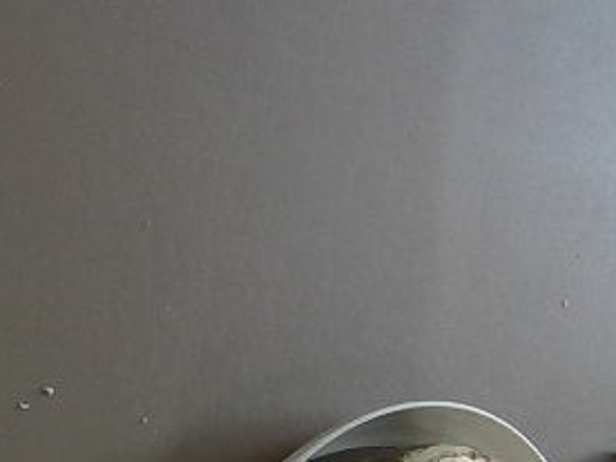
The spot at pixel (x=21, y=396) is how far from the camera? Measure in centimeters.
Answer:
29.3 cm.
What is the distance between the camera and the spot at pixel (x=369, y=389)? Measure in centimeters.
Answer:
37.8 cm.
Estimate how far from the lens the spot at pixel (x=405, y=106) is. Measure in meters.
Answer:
0.390 m.
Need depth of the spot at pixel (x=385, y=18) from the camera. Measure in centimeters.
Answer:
38.4 cm.
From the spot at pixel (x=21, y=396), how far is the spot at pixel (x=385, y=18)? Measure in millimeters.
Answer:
189 mm.
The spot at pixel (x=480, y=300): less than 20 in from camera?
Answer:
Yep.
